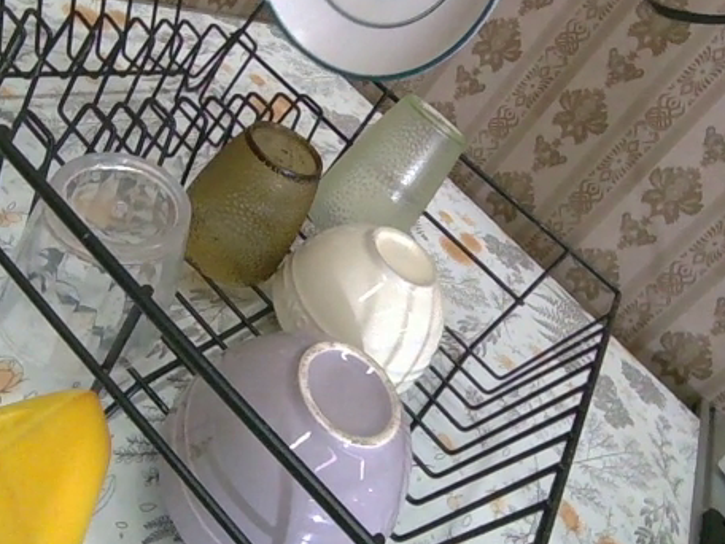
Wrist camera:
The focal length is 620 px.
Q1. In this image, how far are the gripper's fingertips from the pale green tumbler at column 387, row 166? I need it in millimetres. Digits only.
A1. 353

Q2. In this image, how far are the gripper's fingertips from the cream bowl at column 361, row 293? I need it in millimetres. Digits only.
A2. 256

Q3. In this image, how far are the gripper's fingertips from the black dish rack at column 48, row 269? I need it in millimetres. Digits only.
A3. 202

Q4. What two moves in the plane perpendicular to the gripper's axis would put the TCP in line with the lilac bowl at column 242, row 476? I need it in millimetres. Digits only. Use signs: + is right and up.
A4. [-62, -126]

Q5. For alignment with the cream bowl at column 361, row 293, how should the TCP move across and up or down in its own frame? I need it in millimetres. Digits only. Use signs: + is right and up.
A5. [-26, -132]

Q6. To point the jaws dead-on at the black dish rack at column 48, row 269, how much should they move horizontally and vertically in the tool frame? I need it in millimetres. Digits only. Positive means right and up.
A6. [-140, -60]

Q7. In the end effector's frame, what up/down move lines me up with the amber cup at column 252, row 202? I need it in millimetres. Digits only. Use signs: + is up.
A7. -82

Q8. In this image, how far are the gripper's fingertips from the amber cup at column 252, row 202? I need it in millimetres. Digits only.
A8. 261

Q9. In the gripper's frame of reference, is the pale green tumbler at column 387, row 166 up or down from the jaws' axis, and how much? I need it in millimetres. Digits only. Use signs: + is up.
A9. -106

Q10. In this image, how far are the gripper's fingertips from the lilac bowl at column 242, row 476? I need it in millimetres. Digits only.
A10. 168

